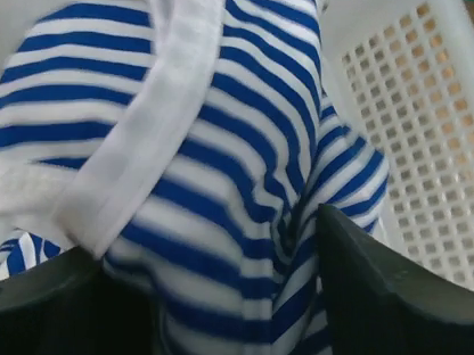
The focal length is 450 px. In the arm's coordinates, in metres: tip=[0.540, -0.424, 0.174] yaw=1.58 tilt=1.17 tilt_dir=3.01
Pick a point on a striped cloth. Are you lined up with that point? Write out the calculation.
Striped cloth: at (218, 244)
Where the gripper would land if lowered straight down: (240, 211)
Offset right in the image ≈ -0.018 m
Offset up in the image ≈ -0.015 m
Image right, in the arm's axes = (cos(yaw), sin(yaw)) = (cos(1.58), sin(1.58)) = (-0.009, 1.000)
Image up, in the arm's axes = (-sin(yaw), cos(yaw)) = (-1.000, -0.009)
Move = offset right * image right + offset up * image up = -0.018 * (-0.009, 1.000) + (-0.015) * (-1.000, -0.009) = (0.015, -0.018) m
Target = tip + move = (0.540, -0.424) + (0.015, -0.018) = (0.555, -0.442) m
Distance to move = sqrt(0.015^2 + (-0.018)^2) = 0.023 m
Lined up (within 0.02 m)? 0.023 >= 0.02, so no
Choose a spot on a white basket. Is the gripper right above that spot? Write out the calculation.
White basket: at (408, 67)
Where the gripper would land if lowered straight down: (240, 211)
Offset right in the image ≈ 0.132 m
Offset up in the image ≈ 0.112 m
Image right, in the arm's axes = (cos(yaw), sin(yaw)) = (cos(1.58), sin(1.58)) = (-0.009, 1.000)
Image up, in the arm's axes = (-sin(yaw), cos(yaw)) = (-1.000, -0.009)
Move = offset right * image right + offset up * image up = 0.132 * (-0.009, 1.000) + 0.112 * (-1.000, -0.009) = (-0.113, 0.131) m
Target = tip + move = (0.540, -0.424) + (-0.113, 0.131) = (0.427, -0.293) m
Distance to move = sqrt((-0.113)^2 + 0.131^2) = 0.173 m
Lined up (within 0.02 m)? 0.173 >= 0.02, so no
